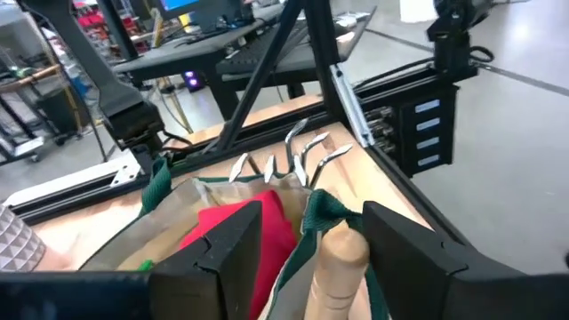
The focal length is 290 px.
How distant is the wooden tool handle from the gripper fingertips in centimetres? 2.2 cm away.
